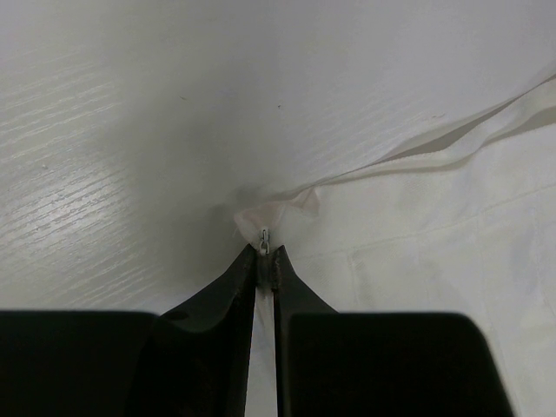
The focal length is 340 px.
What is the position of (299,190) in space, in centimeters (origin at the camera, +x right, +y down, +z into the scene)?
(0.9, -0.9, 14.7)

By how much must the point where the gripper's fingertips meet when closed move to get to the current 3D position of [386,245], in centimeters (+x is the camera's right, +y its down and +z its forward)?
(5.8, 0.0, 1.5)

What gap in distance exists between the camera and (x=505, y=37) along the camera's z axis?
0.512 feet

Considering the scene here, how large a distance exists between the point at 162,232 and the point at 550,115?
0.197 metres

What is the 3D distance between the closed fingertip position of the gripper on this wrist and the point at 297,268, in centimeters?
1.9

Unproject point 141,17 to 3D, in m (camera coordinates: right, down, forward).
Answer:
(-0.047, -0.066, 0.115)

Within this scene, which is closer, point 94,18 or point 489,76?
point 94,18

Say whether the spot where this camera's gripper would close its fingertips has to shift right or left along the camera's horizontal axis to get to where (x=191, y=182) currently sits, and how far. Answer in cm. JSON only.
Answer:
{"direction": "left", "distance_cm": 2.8}

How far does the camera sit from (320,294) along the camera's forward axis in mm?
164

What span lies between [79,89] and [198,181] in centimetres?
5.1

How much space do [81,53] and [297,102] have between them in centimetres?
7.8

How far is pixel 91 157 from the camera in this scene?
12.2cm

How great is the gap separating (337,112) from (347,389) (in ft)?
0.420

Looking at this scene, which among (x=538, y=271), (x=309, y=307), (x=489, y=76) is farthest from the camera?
(x=538, y=271)

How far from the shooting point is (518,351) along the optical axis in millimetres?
211

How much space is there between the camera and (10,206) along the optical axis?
11.9 cm

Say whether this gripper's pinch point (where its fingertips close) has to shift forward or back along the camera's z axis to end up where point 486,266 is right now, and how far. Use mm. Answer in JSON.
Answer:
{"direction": "forward", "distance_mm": 36}

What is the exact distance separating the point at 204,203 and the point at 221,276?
0.041m

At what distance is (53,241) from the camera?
0.125 m

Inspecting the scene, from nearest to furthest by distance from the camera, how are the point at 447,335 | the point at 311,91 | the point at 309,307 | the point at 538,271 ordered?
1. the point at 447,335
2. the point at 309,307
3. the point at 311,91
4. the point at 538,271

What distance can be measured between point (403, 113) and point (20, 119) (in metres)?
0.148

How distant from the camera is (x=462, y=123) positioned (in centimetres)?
16.1

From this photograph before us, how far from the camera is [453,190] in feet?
0.546

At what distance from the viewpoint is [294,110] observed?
0.451ft

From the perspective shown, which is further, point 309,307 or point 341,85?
point 341,85

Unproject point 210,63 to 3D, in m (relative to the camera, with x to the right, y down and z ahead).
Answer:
(-0.025, -0.054, 0.125)
